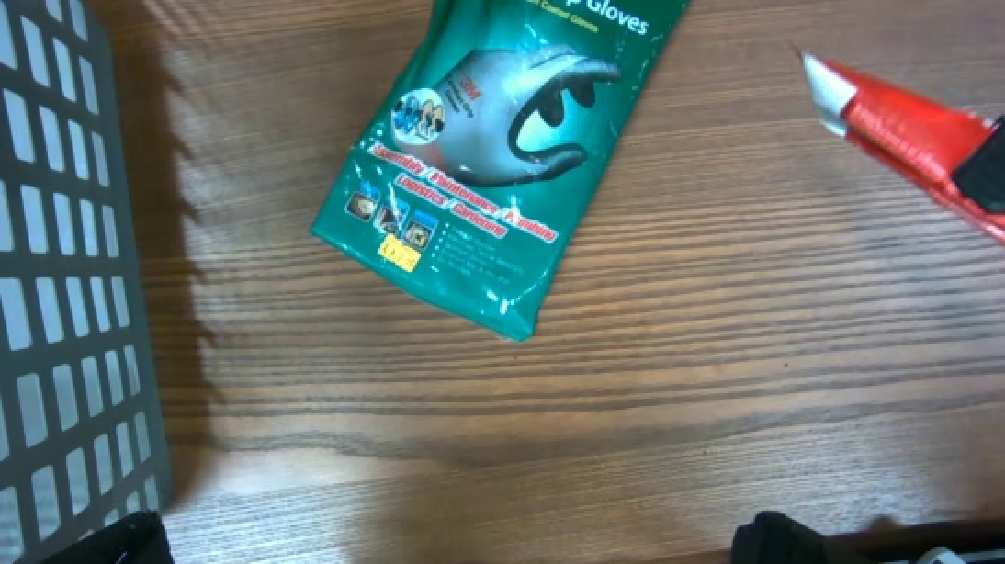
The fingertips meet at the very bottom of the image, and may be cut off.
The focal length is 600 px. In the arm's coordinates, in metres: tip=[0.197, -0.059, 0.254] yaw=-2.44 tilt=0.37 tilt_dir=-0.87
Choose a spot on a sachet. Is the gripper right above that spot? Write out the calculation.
Sachet: at (926, 136)
Spot straight below the gripper: (459, 350)
Gap right in the picture ≈ 0.132 m
Gap up in the picture ≈ 0.083 m
Picture right, in the arm's axes = (cos(yaw), sin(yaw)) = (cos(-2.44), sin(-2.44)) = (-0.764, -0.645)
Picture up, in the arm's axes = (-sin(yaw), cos(yaw)) = (0.645, -0.764)
Move = gap right · picture right + gap up · picture up = 0.132 · (-0.764, -0.645) + 0.083 · (0.645, -0.764) = (-0.047, -0.149) m
Goal = tip + move = (0.197, -0.059) + (-0.047, -0.149) = (0.150, -0.208) m
Distance to move = √((-0.047)² + (-0.149)²) = 0.156 m
Lined up (within 0.02 m)? 0.156 ≥ 0.02, so no
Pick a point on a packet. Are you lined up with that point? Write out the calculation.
Packet: at (496, 166)
Spot straight below the gripper: (459, 350)
Gap right in the picture ≈ 0.020 m
Gap up in the picture ≈ 0.106 m
Picture right, in the arm's axes = (cos(yaw), sin(yaw)) = (cos(-2.44), sin(-2.44)) = (-0.764, -0.645)
Picture up, in the arm's axes = (-sin(yaw), cos(yaw)) = (0.645, -0.764)
Move = gap right · picture right + gap up · picture up = 0.020 · (-0.764, -0.645) + 0.106 · (0.645, -0.764) = (0.053, -0.094) m
Goal = tip + move = (0.197, -0.059) + (0.053, -0.094) = (0.250, -0.153) m
Distance to move = √(0.053² + (-0.094)²) = 0.108 m
Lined up (within 0.02 m)? 0.108 ≥ 0.02, so no
